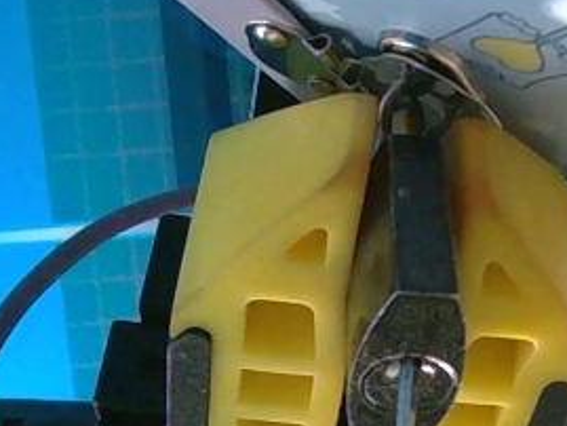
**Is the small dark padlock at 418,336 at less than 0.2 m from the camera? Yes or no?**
Yes.

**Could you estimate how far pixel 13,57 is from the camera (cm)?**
73.3 cm.

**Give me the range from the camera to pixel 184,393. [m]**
0.134 m.

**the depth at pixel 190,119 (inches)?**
28.3 in.

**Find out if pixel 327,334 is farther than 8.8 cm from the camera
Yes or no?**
Yes.

